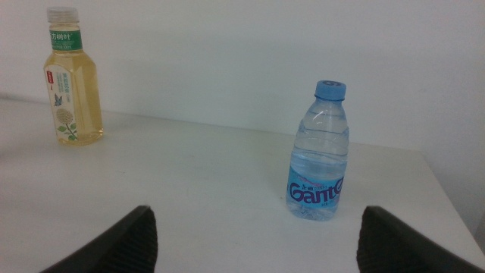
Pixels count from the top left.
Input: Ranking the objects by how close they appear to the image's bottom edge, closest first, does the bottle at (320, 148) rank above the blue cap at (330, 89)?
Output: Yes
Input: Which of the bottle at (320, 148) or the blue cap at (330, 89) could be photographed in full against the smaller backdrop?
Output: The blue cap
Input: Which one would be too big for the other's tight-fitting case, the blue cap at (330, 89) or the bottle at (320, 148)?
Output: The bottle
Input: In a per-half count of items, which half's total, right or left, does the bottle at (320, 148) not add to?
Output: Left
